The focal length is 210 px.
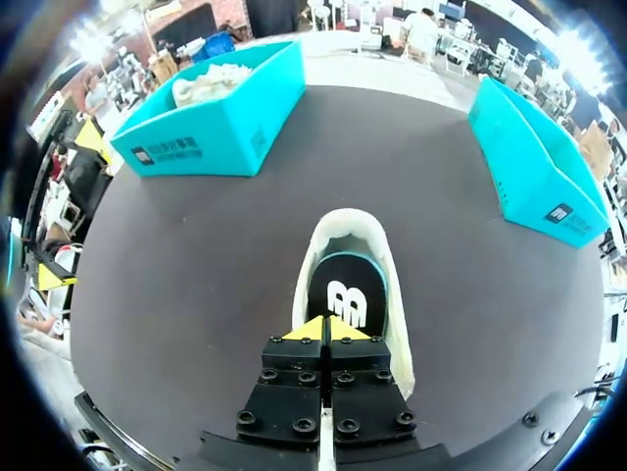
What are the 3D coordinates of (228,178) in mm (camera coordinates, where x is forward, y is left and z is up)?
(297, 160, 103)

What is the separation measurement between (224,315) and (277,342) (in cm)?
17.6

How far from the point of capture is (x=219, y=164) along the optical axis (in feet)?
0.892

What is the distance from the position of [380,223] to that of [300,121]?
25.6cm

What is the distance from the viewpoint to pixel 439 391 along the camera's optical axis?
167 millimetres

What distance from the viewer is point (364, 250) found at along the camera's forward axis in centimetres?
12.9

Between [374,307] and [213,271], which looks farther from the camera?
[213,271]

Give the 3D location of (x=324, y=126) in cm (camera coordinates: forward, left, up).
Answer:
(33.5, 0.4, 21.0)

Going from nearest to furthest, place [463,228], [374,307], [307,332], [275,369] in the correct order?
[275,369] → [307,332] → [374,307] → [463,228]

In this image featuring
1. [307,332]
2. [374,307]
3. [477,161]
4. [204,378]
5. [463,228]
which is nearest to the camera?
[307,332]

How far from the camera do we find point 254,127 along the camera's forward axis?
0.246 meters

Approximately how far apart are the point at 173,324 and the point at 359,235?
270mm

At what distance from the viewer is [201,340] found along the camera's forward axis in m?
0.202

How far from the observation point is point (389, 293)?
0.422ft

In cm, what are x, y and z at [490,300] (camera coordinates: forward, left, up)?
(20.4, -21.8, -7.9)

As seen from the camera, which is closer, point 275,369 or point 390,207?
point 275,369

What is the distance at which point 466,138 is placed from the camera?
0.324 meters

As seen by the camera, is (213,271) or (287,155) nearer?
(213,271)

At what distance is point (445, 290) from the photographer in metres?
0.215

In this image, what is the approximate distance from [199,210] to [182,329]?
7.04 inches

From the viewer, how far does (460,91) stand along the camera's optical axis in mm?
1939

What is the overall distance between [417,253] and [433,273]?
32mm

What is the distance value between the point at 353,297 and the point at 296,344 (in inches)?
2.67
